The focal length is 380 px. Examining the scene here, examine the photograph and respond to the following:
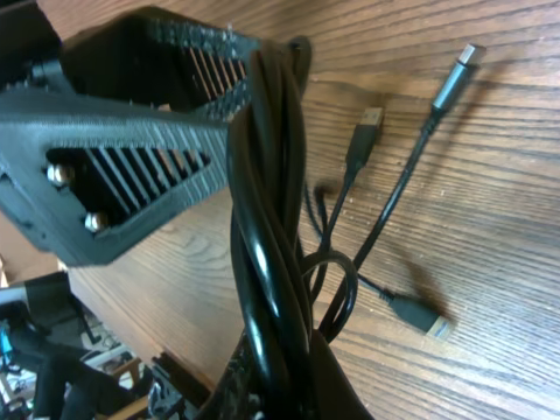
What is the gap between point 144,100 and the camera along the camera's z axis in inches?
7.70

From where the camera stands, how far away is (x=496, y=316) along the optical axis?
20.6cm

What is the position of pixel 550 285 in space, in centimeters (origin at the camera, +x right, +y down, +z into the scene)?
(13.7, 3.8, 18.4)

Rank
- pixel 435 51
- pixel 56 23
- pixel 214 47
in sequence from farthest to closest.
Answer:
pixel 56 23 > pixel 435 51 > pixel 214 47

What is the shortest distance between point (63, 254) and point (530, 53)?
0.218 m

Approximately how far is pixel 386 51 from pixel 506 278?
0.145m

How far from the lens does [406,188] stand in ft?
0.752

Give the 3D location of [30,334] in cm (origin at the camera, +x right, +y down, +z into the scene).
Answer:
(-219.1, 109.6, 341.4)

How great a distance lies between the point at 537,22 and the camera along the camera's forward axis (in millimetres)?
166

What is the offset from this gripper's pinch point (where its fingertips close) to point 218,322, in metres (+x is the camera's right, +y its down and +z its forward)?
(-0.071, 0.090, 0.327)

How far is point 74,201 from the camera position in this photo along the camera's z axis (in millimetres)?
129

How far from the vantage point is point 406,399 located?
0.862 feet

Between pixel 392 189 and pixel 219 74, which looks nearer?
pixel 219 74

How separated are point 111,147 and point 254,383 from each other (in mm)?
92

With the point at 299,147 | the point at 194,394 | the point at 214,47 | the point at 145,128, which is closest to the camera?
the point at 299,147

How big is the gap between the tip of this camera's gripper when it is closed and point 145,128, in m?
0.075

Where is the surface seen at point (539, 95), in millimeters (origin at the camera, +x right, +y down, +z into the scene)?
(122, -54, 171)

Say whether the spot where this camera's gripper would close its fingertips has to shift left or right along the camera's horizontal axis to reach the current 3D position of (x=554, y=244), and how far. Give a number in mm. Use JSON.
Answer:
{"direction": "right", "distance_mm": 131}

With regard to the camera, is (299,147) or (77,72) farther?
(77,72)

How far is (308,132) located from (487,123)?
12.2cm

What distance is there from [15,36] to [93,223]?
8.5 cm

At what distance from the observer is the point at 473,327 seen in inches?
8.55

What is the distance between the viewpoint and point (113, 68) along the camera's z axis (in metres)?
0.169

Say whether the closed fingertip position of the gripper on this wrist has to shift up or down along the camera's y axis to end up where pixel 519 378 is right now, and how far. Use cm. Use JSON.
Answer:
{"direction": "down", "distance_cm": 6.0}

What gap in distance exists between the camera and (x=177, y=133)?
11.4cm
